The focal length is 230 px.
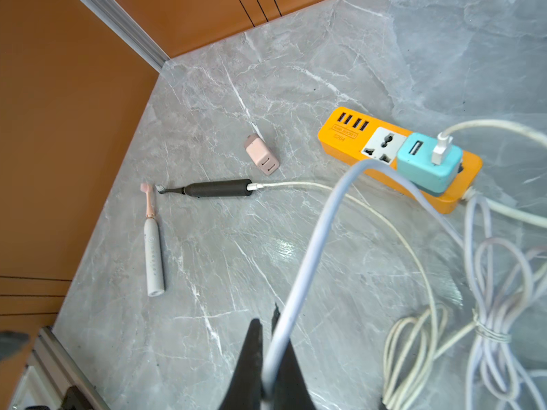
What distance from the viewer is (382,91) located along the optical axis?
30.2cm

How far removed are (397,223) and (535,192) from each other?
109 mm

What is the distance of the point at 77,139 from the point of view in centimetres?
54.4

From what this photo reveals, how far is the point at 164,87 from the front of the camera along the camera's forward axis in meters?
0.607

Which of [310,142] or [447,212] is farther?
[310,142]

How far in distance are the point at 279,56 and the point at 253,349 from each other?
45.8 cm

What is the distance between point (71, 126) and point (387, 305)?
71.7cm

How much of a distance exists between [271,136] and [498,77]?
0.272m

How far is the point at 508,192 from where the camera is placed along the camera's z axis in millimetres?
214

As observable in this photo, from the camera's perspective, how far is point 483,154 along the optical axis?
23.0 centimetres

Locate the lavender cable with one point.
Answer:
(315, 242)

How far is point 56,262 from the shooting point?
53.9cm

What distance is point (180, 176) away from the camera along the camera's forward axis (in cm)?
45.5

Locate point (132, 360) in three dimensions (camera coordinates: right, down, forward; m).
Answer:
(-0.226, 0.232, 0.366)

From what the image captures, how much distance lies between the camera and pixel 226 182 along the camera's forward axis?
36.0cm

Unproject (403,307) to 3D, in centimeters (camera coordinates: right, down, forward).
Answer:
(12.3, 9.1, 22.3)

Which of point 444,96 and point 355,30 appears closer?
point 444,96

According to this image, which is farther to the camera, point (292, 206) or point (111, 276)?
point (111, 276)
